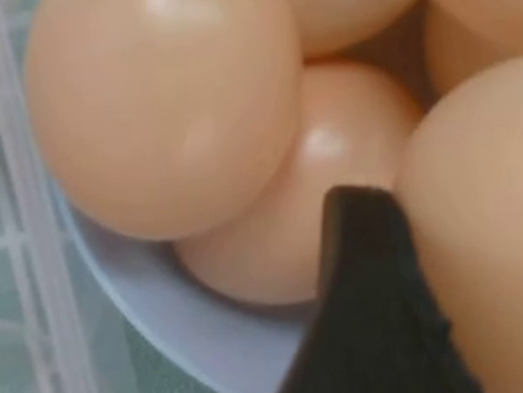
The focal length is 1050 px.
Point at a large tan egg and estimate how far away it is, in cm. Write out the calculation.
Location: (164, 53)
Opposite edges: (26, 74), (299, 74)
Apparent size = 299 - 26 = 273 px
Real size: about 4.3 cm
Distance = focal length * real size / apparent size = 1050 * 4.3 / 273 = 16.5 cm
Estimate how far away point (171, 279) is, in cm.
20.7
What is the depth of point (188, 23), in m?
0.155
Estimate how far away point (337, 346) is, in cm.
8.0
